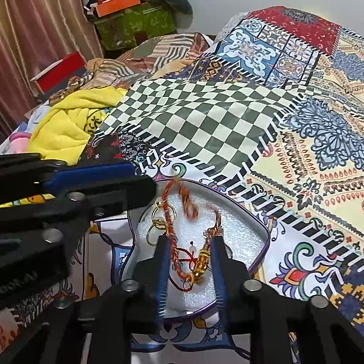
is the patchwork bedspread at <355, 174> nearer to camera compared to pixel <270, 116>
Answer:
Yes
Depth to the heart-shaped tray at <251, 225>, please. I need it in cm.
Answer:
13.6 cm
Distance of pixel <350, 249> from the lens in cm?
Answer:
12.5 cm
Which one is closer up, pixel <303, 214> or pixel <152, 23>?
Answer:
Pixel <303, 214>
Next: depth of pixel <114, 206> minus depth of pixel <322, 307>. I need it in cm.
Answer:
4.4 cm
Estimate how far from the lens pixel <225, 12> is. I need it in cm.
Answer:
113.4 cm
How far is the heart-shaped tray at <251, 225> located from the patchwork bedspread at <355, 174> in cm?
Answer:
11.3 cm
